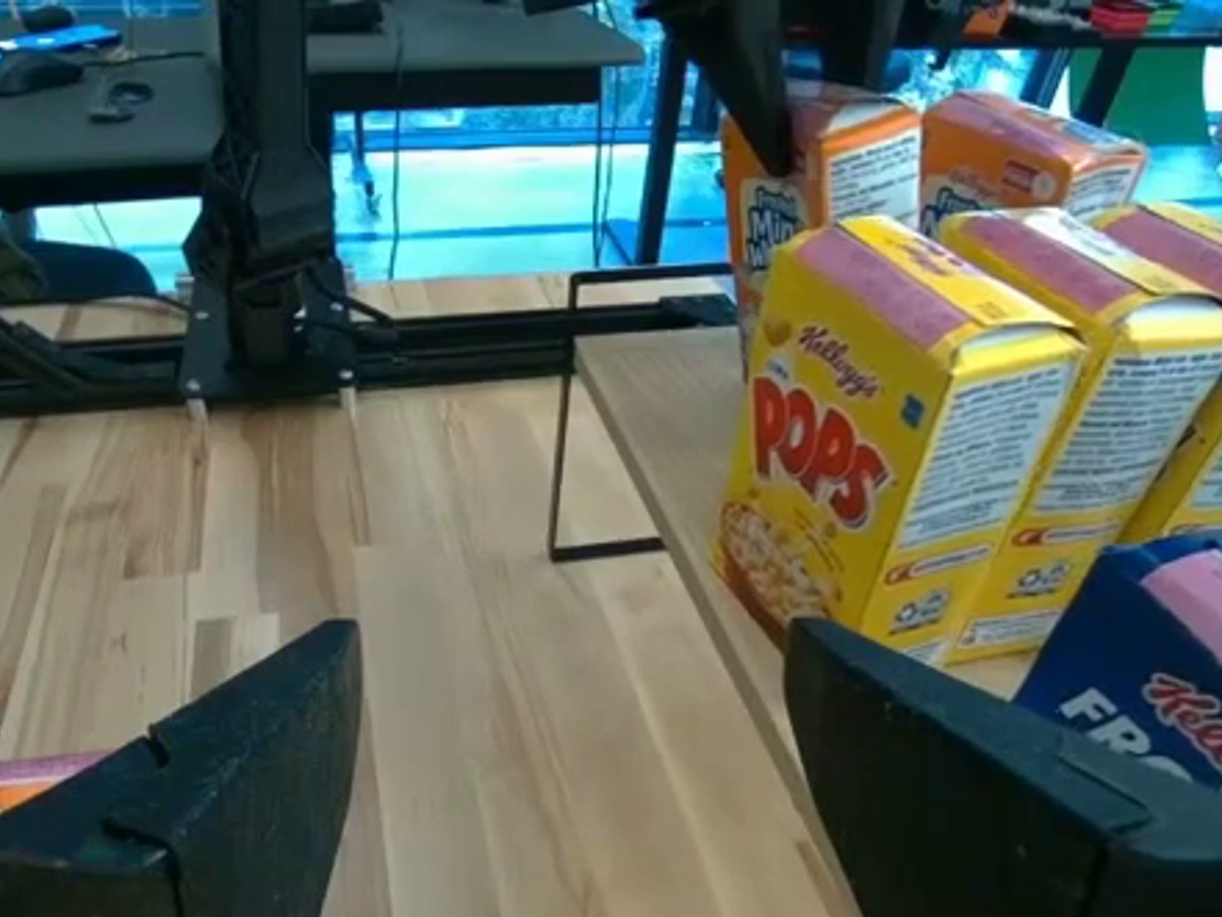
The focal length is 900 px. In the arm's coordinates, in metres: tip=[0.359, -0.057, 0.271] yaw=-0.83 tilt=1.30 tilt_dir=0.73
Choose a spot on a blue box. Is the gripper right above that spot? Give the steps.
Blue box: pixel (1206, 652)
Where the gripper would land: below the image
Gap right in the image ≈ 0.096 m
Gap up in the image ≈ 0.017 m
Image right, in the arm's axes = (cos(yaw), sin(yaw)) = (cos(-0.83), sin(-0.83)) = (0.675, -0.738)
Image up, in the arm's axes = (-sin(yaw), cos(yaw)) = (0.738, 0.675)
Move = gap right × image right + gap up × image up = 0.096 × (0.675, -0.738) + 0.017 × (0.738, 0.675) = (0.077, -0.059) m
New position = tip + move = (0.359, -0.057) + (0.077, -0.059) = (0.436, -0.116) m
Length of the move = √(0.077² + (-0.059)²) = 0.097 m
Lined up (within 0.02 m)? 0.097 ≥ 0.02, so no
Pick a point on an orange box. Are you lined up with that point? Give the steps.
Orange box: pixel (854, 126)
Where the gripper would land: below the image
Gap right in the image ≈ 0.107 m
Gap up in the image ≈ 0.238 m
Image right, in the arm's axes = (cos(yaw), sin(yaw)) = (cos(-0.83), sin(-0.83)) = (0.675, -0.738)
Image up, in the arm's axes = (-sin(yaw), cos(yaw)) = (0.738, 0.675)
Move = gap right × image right + gap up × image up = 0.107 × (0.675, -0.738) + 0.238 × (0.738, 0.675) = (0.248, 0.082) m
New position = tip + move = (0.359, -0.057) + (0.248, 0.082) = (0.607, 0.025) m
Length of the move = √(0.248² + 0.082²) = 0.261 m
Lined up (within 0.02 m)? 0.261 ≥ 0.02, so no
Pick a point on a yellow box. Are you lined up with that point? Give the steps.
Yellow box: pixel (915, 364)
Where the gripper would land: below the image
Gap right in the image ≈ 0.087 m
Gap up in the image ≈ 0.111 m
Image right, in the arm's axes = (cos(yaw), sin(yaw)) = (cos(-0.83), sin(-0.83)) = (0.675, -0.738)
Image up, in the arm's axes = (-sin(yaw), cos(yaw)) = (0.738, 0.675)
Move = gap right × image right + gap up × image up = 0.087 × (0.675, -0.738) + 0.111 × (0.738, 0.675) = (0.141, 0.011) m
New position = tip + move = (0.359, -0.057) + (0.141, 0.011) = (0.500, -0.046) m
Length of the move = √(0.141² + 0.011²) = 0.141 m
Lined up (within 0.02 m)? 0.141 ≥ 0.02, so no
